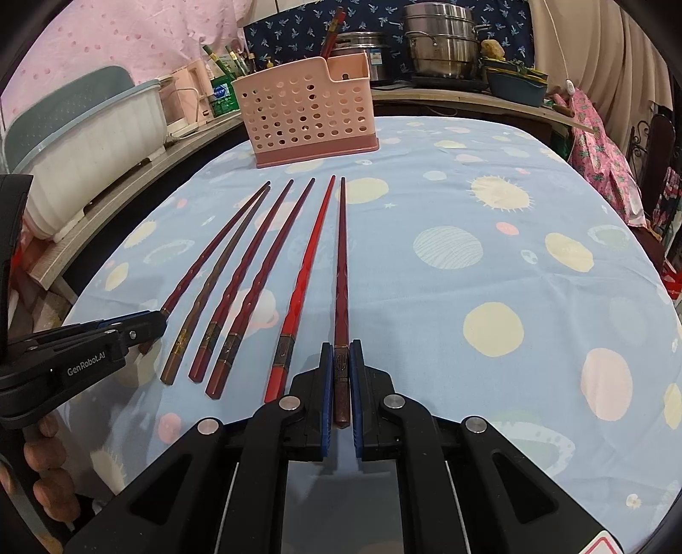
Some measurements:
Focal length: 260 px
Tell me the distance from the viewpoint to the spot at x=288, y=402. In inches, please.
2.9 in
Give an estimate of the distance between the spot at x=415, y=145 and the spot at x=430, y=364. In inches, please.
12.3 in
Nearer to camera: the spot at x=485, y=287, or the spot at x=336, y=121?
the spot at x=485, y=287
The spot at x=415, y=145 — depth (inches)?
12.6 in
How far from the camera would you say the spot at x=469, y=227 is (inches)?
7.2 in
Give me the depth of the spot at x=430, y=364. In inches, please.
4.6 in
